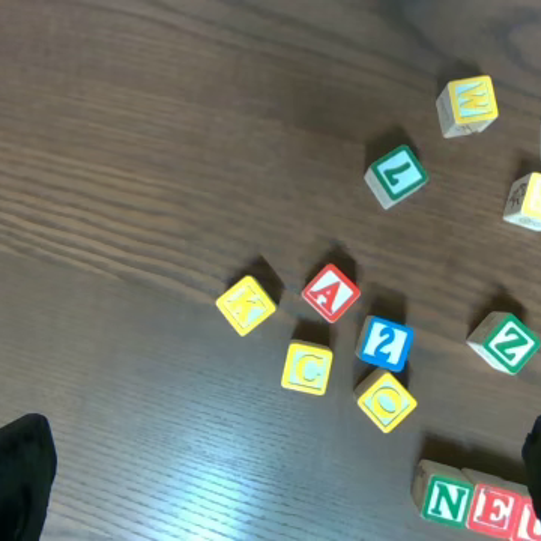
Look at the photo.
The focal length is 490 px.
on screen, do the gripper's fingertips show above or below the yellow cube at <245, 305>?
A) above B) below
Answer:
B)
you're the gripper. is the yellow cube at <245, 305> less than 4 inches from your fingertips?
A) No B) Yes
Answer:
A)
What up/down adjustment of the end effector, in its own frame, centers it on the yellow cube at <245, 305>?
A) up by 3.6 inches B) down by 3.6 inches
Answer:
B)
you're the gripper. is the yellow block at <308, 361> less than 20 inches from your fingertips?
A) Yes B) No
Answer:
A)
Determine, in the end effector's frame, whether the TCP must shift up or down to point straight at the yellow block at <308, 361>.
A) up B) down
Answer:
B)
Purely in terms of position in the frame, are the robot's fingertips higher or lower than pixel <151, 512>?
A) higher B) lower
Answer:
A)
